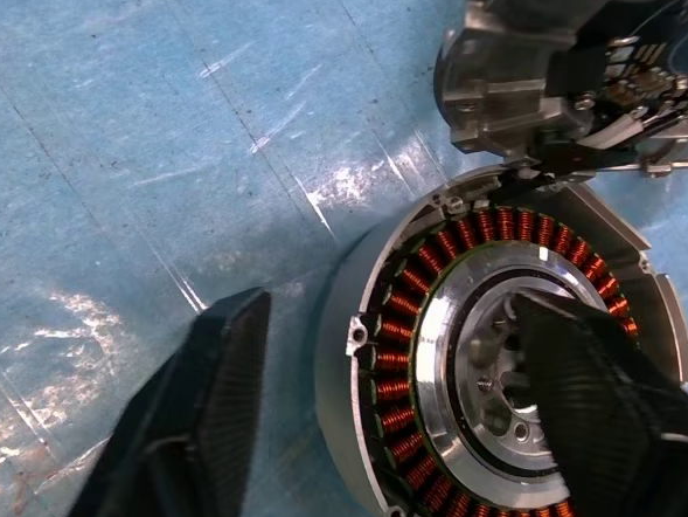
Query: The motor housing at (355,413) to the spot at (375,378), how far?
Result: 1.2 cm
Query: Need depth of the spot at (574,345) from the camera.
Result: 7.9 cm
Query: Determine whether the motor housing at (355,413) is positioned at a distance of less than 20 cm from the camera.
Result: yes
